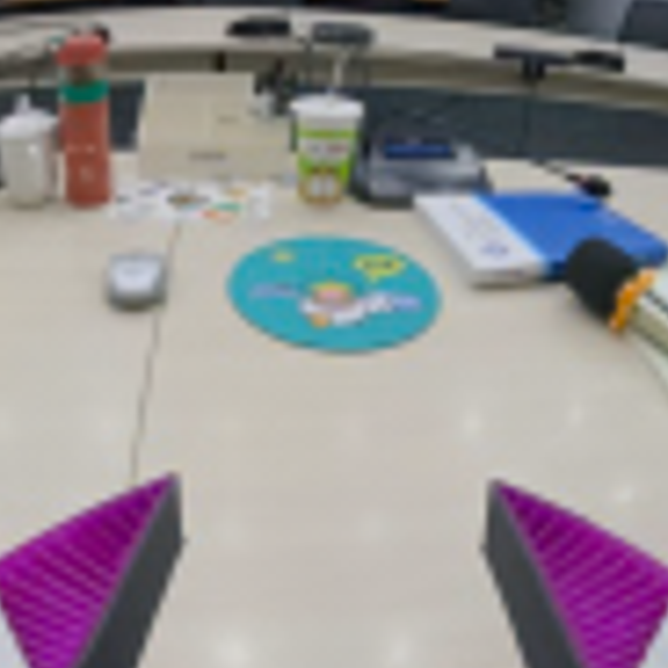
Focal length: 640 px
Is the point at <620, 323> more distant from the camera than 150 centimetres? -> no
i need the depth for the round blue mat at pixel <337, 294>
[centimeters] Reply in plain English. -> Maybe 65.4 centimetres.
